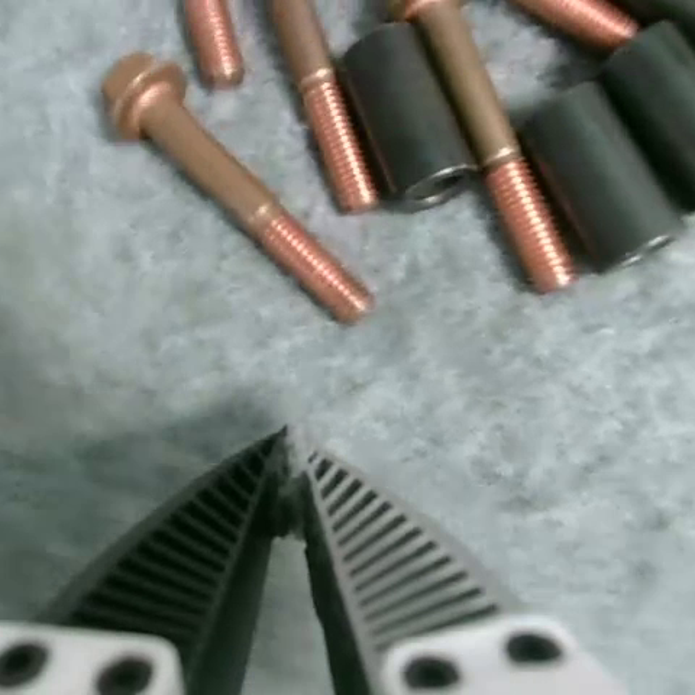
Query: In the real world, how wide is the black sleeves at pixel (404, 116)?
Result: 18 mm
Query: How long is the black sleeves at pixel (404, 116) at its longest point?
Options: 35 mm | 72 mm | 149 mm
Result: 35 mm
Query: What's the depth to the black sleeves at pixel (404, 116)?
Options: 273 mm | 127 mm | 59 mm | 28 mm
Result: 127 mm
